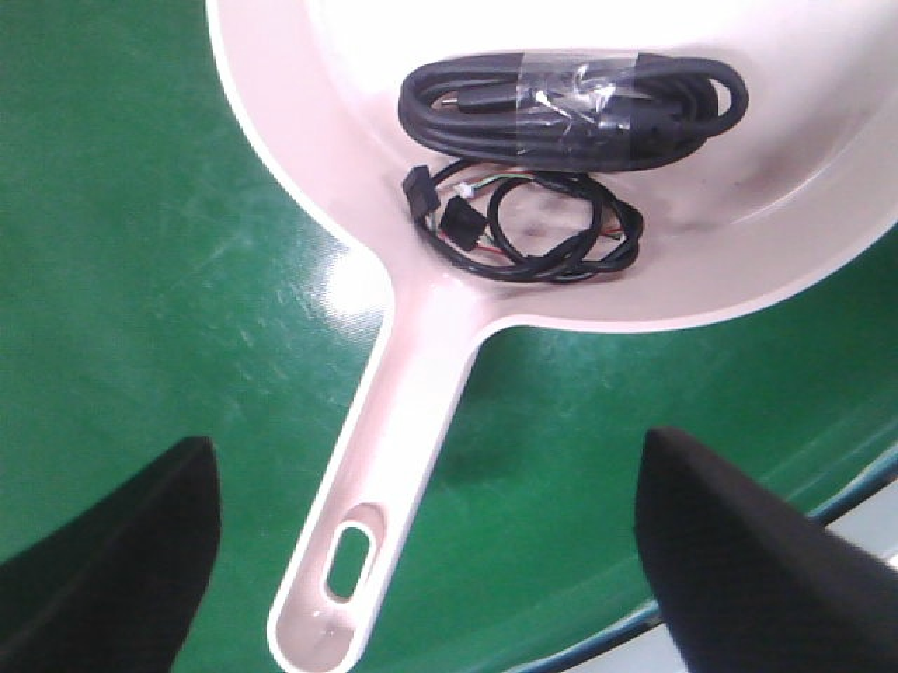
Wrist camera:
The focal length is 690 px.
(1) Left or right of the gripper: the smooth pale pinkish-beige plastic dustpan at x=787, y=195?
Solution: Right.
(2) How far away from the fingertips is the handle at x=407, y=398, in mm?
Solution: 86 mm.
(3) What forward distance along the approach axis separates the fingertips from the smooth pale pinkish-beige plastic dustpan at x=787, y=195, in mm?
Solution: 109 mm.
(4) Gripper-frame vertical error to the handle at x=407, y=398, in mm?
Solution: Down: 29 mm.
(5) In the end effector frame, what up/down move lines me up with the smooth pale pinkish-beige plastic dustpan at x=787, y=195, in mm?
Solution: Up: 25 mm.
